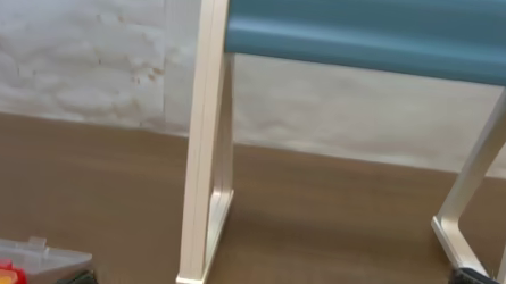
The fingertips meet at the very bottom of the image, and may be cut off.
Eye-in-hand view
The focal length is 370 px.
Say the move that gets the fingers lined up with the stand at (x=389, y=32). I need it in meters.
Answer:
right by 0.088, up by 0.023
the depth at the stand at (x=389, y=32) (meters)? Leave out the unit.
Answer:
0.296
